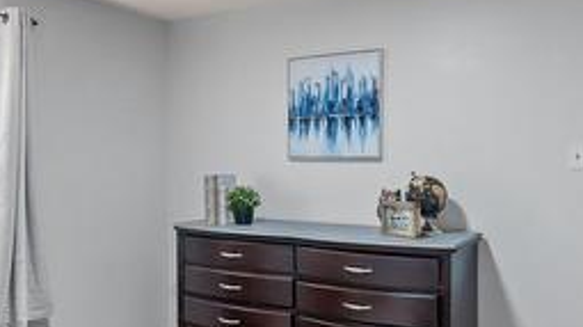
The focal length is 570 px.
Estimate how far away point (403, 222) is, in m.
2.852
